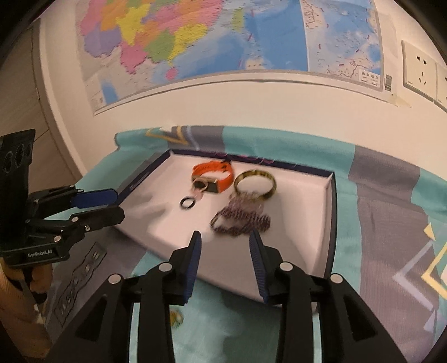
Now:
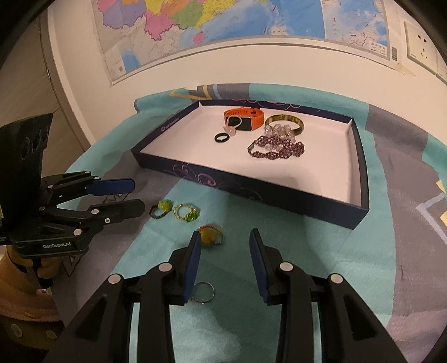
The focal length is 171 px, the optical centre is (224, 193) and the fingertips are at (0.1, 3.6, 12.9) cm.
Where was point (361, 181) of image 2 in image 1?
[328, 257]
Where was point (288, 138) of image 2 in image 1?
[254, 209]
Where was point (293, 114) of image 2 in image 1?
[266, 170]
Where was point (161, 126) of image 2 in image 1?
[131, 185]
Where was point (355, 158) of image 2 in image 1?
[328, 225]
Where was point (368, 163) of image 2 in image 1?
[343, 230]
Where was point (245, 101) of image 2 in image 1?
[215, 154]
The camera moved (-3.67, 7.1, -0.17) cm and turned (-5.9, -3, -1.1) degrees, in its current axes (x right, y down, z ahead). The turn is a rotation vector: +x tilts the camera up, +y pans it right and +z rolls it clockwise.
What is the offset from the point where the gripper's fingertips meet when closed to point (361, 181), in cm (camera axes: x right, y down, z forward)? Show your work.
Match in image 1: (328, 257)
Lens distortion: too large to triangulate
Depth: about 13.1 cm
Right of the camera: about 13.7 cm
Down from the camera: about -1.2 cm
Offset = (right, down, depth) - fingertips = (13.7, -1.2, 13.1) - (0.1, 3.6, 12.9) = (13.6, -4.8, 0.2) cm
Would closing now pinch that exact spot? no
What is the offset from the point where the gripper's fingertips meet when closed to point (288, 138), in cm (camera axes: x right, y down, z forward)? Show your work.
Match in image 1: (254, 209)
Lens distortion: too large to triangulate
Depth: about 20.3 cm
Right of the camera: about 8.3 cm
Down from the camera: about -7.2 cm
Offset = (right, down, depth) - fingertips = (8.3, -7.2, 20.3) - (0.1, 3.6, 12.9) = (8.2, -10.8, 7.4) cm
Would closing now pinch that exact spot? no
